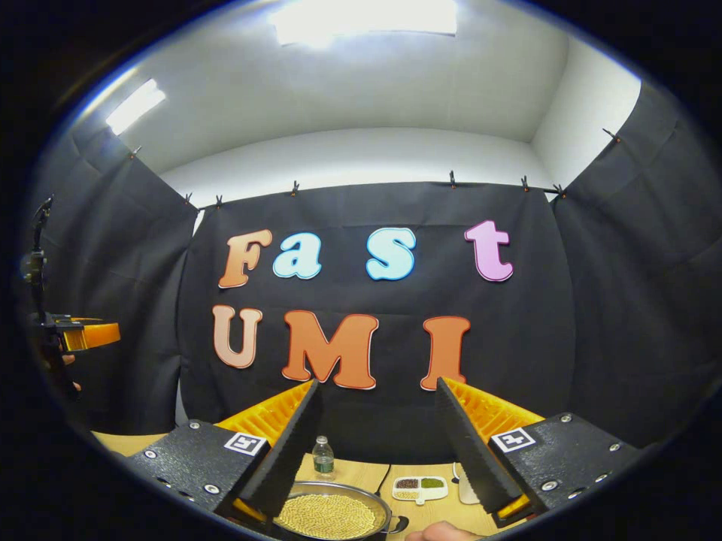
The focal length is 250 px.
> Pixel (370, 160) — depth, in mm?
It's about 1779 mm away.
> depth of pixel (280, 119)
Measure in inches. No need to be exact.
Pixel (280, 119) sits about 68 in away.
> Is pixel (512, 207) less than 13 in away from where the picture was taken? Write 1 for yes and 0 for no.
0
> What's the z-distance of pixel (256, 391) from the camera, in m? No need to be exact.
Maybe 0.75 m.
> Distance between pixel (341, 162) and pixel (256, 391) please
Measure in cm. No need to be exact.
Straight line: 188 cm.
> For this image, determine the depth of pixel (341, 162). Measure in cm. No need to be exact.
Depth: 180 cm.
